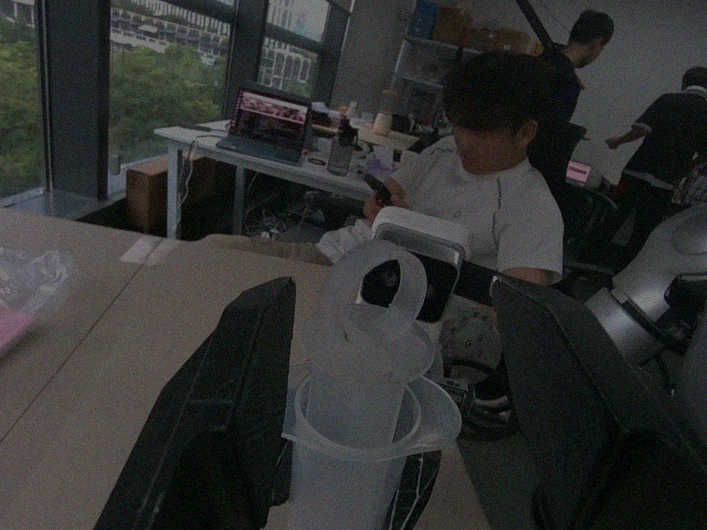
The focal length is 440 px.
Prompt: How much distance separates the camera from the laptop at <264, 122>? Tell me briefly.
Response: Depth: 157.8 centimetres.

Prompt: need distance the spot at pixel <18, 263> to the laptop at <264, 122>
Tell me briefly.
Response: Somewhere around 124.6 centimetres.

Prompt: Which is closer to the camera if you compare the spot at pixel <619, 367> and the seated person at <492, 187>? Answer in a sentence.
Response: It's the spot at pixel <619, 367>.

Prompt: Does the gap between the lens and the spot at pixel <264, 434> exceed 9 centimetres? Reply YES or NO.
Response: NO

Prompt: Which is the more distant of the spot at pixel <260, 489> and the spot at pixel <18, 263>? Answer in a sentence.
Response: The more distant is the spot at pixel <18, 263>.

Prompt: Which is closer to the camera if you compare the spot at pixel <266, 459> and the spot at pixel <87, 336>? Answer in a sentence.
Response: I'd say the spot at pixel <266, 459>.

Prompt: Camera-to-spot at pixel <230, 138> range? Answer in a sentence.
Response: I'd estimate 153.9 centimetres.

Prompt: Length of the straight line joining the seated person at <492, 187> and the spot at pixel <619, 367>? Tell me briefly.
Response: Roughly 95.1 centimetres in a straight line.

